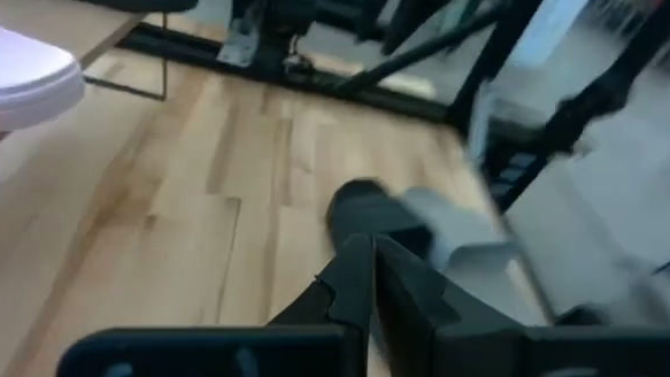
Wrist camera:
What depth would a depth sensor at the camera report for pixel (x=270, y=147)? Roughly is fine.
About 52 cm
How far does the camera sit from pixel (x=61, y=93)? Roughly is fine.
About 22 cm
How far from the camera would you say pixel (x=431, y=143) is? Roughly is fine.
About 66 cm
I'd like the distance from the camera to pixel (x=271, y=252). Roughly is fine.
About 39 cm
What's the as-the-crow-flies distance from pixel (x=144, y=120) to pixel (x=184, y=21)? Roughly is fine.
About 32 cm
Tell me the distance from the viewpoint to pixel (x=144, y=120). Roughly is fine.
About 48 cm
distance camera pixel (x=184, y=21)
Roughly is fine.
About 70 cm
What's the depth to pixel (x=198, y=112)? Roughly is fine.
About 53 cm
